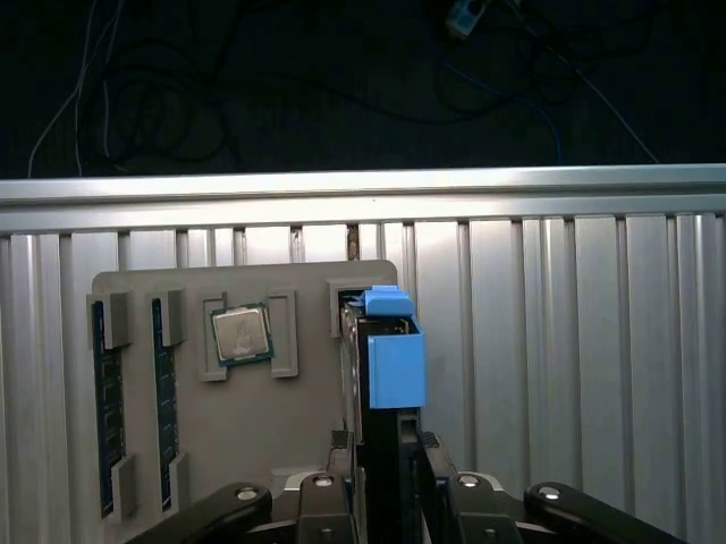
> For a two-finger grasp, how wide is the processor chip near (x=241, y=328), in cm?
Around 3.5 cm.
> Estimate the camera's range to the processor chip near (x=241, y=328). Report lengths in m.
Around 0.295 m.
